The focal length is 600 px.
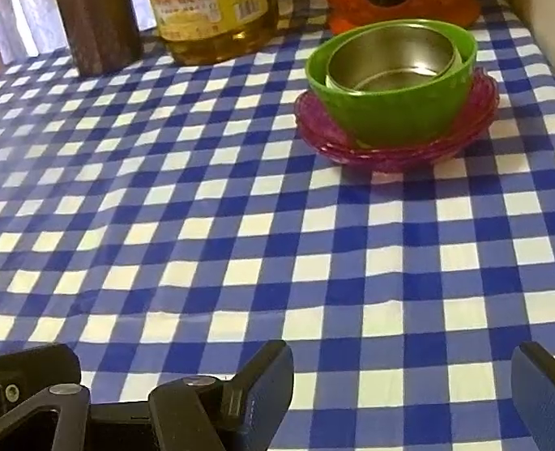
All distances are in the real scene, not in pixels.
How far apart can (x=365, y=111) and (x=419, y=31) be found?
0.401 feet

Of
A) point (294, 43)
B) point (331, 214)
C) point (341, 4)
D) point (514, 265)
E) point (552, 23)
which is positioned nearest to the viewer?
point (514, 265)

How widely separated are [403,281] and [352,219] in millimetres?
85

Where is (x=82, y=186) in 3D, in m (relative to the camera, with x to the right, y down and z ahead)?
(-0.213, -0.040, 0.634)

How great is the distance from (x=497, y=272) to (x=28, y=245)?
0.438 metres

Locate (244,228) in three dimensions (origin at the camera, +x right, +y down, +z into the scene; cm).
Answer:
(-2.8, 0.3, 51.4)

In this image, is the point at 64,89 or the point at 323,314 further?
the point at 64,89

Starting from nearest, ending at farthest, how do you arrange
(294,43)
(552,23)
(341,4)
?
(552,23), (341,4), (294,43)

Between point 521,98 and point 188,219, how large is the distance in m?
0.350

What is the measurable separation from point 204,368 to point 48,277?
208 mm

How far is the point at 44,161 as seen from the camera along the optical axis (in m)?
0.696

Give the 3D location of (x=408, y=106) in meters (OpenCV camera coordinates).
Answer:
(0.100, -0.092, 0.454)

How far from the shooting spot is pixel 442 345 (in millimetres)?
371

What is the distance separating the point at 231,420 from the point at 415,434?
0.264 metres

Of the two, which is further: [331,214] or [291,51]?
[291,51]

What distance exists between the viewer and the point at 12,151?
2.429 ft

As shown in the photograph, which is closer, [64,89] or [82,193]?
[82,193]

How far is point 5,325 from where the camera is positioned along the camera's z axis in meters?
0.487

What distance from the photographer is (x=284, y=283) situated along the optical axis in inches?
17.73

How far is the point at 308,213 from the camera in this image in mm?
509

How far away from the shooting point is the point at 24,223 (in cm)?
60.5

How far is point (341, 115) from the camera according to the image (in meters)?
0.485

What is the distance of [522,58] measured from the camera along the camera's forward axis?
25.10 inches
